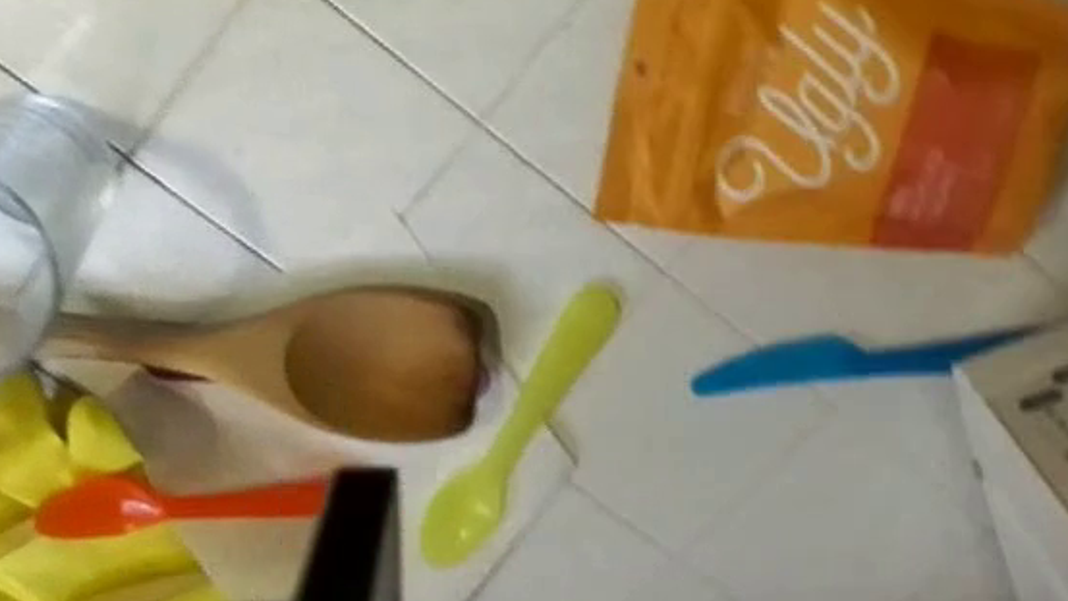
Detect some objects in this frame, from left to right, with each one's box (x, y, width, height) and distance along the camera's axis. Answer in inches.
- orange plastic spoon: [33, 475, 295, 64], 24.4 in
- yellow-green plastic spoon: [421, 284, 201, 284], 26.5 in
- blue plastic knife: [691, 327, 338, 69], 25.9 in

